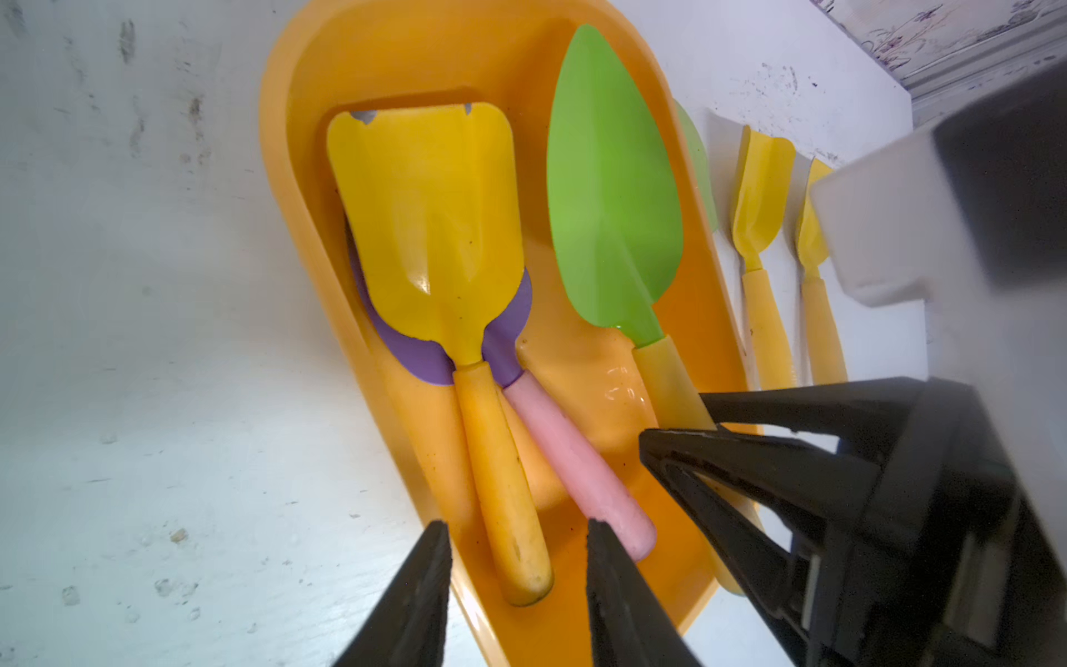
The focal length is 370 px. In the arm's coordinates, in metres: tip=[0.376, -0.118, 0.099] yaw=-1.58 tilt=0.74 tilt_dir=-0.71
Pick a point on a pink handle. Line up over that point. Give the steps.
Pink handle: pixel (571, 462)
Spot straight below the gripper: (429, 461)
Error right in the image: about 0.054 m
Error up in the image: about -0.001 m
Image right, in the arm's axes = (cos(yaw), sin(yaw)) = (cos(-1.58), sin(-1.58)) = (-0.009, -1.000)
Image up, in the arm's axes = (-sin(yaw), cos(yaw)) = (1.000, -0.009)
Move = error right * image right + error up * image up = 0.054 * (-0.009, -1.000) + (-0.001) * (1.000, -0.009) = (-0.001, -0.054) m
New position = tip + move = (0.376, -0.118) + (-0.001, -0.054) = (0.375, -0.172) m
Length of the move = sqrt((-0.001)^2 + (-0.054)^2) = 0.054 m
Lined up to begin with (within 0.02 m)? 0.054 >= 0.02, so no
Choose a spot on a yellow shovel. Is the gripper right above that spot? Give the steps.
Yellow shovel: pixel (428, 219)
Spot straight below the gripper: (429, 461)
Error right in the image: about -0.013 m
Error up in the image: about 0.091 m
Image right, in the arm's axes = (cos(yaw), sin(yaw)) = (cos(-1.58), sin(-1.58)) = (-0.009, -1.000)
Image up, in the arm's axes = (-sin(yaw), cos(yaw)) = (1.000, -0.009)
Move = error right * image right + error up * image up = -0.013 * (-0.009, -1.000) + 0.091 * (1.000, -0.009) = (0.091, 0.012) m
New position = tip + move = (0.376, -0.118) + (0.091, 0.012) = (0.467, -0.106) m
Length of the move = sqrt(0.091^2 + 0.012^2) = 0.092 m
Lined up (within 0.02 m)? 0.092 >= 0.02, so no
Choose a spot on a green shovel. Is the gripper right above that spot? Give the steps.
Green shovel: pixel (612, 191)
Spot straight below the gripper: (429, 461)
Error right in the image: about 0.050 m
Error up in the image: about 0.102 m
Image right, in the arm's axes = (cos(yaw), sin(yaw)) = (cos(-1.58), sin(-1.58)) = (-0.009, -1.000)
Image up, in the arm's axes = (-sin(yaw), cos(yaw)) = (1.000, -0.009)
Move = error right * image right + error up * image up = 0.050 * (-0.009, -1.000) + 0.102 * (1.000, -0.009) = (0.102, -0.051) m
New position = tip + move = (0.376, -0.118) + (0.102, -0.051) = (0.478, -0.169) m
Length of the move = sqrt(0.102^2 + (-0.051)^2) = 0.114 m
Lined up (within 0.02 m)? 0.114 >= 0.02, so no
